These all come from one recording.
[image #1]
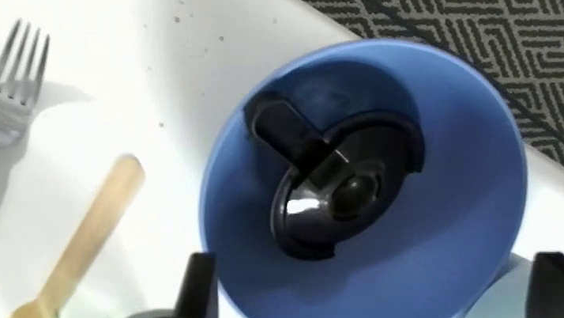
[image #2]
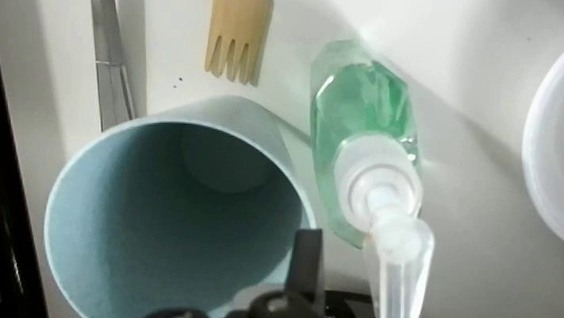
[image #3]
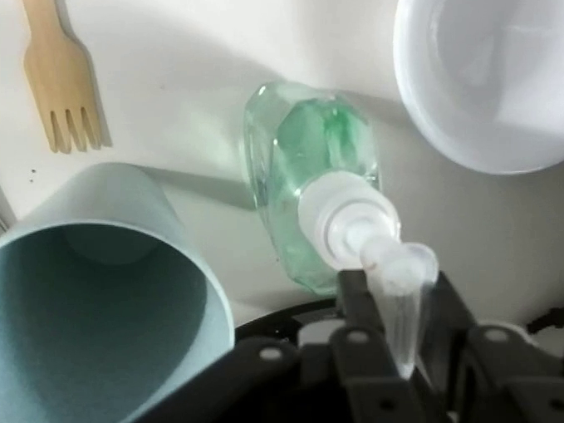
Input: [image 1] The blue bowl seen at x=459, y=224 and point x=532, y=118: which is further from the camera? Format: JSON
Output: {"value": "point x=532, y=118"}
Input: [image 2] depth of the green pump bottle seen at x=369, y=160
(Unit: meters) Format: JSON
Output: {"value_m": 0.19}
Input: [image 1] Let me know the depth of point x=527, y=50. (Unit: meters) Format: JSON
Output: {"value_m": 1.41}
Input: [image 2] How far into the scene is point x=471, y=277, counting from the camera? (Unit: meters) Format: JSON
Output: {"value_m": 0.34}
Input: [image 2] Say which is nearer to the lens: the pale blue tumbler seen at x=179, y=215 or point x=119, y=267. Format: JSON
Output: {"value": "point x=119, y=267"}
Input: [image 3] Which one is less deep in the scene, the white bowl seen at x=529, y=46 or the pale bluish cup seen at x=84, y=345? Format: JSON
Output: {"value": "pale bluish cup"}
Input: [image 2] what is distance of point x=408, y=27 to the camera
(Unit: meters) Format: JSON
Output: {"value_m": 0.30}
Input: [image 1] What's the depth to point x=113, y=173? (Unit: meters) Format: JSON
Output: {"value_m": 0.33}
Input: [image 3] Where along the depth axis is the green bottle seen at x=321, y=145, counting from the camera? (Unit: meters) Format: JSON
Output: {"value_m": 0.22}
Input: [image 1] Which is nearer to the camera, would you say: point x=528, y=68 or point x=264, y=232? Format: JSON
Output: {"value": "point x=264, y=232"}
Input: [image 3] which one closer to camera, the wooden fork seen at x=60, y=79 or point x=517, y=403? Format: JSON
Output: {"value": "point x=517, y=403"}
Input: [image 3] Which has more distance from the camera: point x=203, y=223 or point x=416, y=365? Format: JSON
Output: {"value": "point x=203, y=223"}
